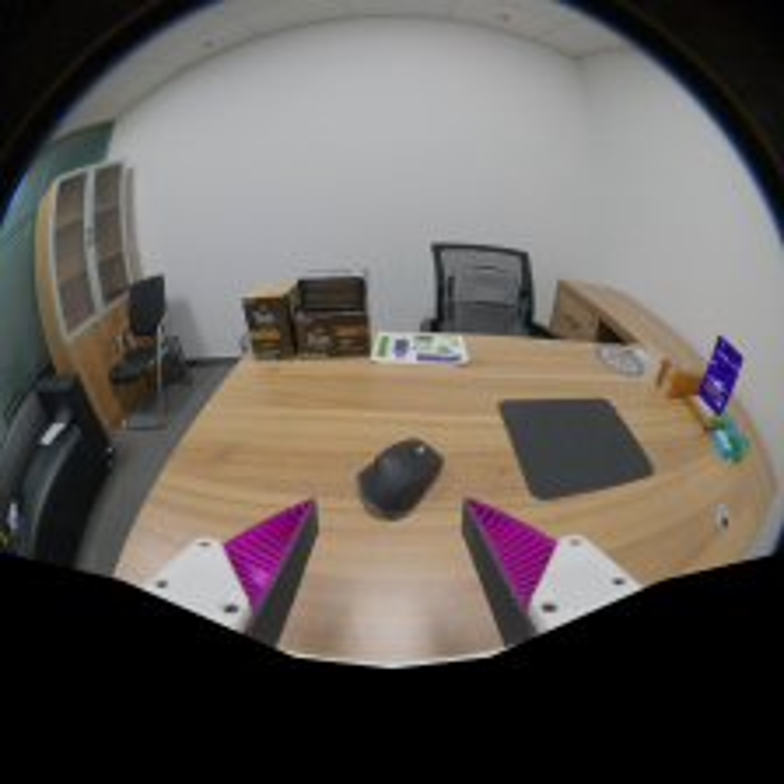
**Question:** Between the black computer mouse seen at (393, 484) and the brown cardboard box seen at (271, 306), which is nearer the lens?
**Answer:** black computer mouse

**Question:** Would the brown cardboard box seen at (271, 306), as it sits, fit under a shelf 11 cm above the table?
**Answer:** No.

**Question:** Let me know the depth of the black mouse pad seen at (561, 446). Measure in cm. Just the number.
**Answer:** 41.0

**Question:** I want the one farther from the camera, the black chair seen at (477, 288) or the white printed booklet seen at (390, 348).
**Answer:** black chair

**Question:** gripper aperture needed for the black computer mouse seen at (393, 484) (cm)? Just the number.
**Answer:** 6.5

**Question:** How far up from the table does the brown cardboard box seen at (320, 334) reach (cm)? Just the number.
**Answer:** 8.9

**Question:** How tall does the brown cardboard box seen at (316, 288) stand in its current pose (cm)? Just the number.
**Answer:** 17.0

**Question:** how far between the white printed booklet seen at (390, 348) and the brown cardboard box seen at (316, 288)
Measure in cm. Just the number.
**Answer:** 20.5

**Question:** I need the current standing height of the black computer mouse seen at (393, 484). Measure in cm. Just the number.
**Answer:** 4.7

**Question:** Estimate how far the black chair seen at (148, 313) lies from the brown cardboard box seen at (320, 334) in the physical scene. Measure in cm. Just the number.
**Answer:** 166.6

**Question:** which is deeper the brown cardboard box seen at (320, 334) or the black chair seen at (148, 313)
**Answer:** black chair

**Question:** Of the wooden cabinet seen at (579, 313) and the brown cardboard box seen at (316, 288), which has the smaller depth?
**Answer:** brown cardboard box

